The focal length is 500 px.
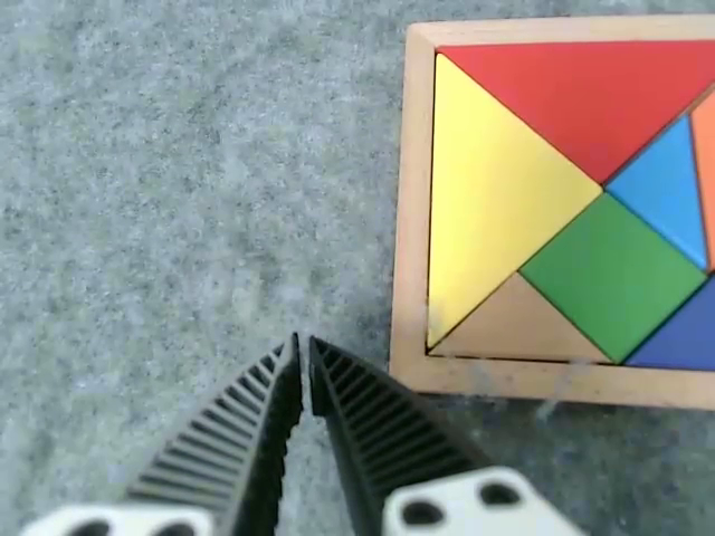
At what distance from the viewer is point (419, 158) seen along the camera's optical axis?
6.22 inches

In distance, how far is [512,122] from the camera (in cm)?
15.7

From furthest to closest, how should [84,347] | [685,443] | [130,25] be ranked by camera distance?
[130,25] > [84,347] > [685,443]

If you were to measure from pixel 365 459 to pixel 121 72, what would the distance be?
0.179 metres

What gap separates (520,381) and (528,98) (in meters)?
0.087

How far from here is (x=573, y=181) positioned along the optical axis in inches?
5.88

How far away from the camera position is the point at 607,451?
139 millimetres

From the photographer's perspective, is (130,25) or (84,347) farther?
(130,25)

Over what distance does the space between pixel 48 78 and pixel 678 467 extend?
0.824 ft

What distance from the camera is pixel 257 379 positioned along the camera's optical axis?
0.110 metres

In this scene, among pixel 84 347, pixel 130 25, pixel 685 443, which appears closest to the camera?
pixel 685 443

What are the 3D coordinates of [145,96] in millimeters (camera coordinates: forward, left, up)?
(189, 79, 65)

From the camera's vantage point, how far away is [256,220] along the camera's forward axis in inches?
6.69

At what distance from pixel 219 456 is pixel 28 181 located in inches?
6.03

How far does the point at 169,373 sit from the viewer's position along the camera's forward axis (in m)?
0.159

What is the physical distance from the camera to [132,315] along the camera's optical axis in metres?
0.166

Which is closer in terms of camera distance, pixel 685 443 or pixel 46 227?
pixel 685 443

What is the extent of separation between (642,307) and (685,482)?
0.158 feet

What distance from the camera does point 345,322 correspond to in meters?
0.156

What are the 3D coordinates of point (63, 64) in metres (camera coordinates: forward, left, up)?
(0.198, 0.115, 0.081)

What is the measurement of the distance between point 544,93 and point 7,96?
0.200m

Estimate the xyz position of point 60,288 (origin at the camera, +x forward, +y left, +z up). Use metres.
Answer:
(0.172, 0.100, -0.006)
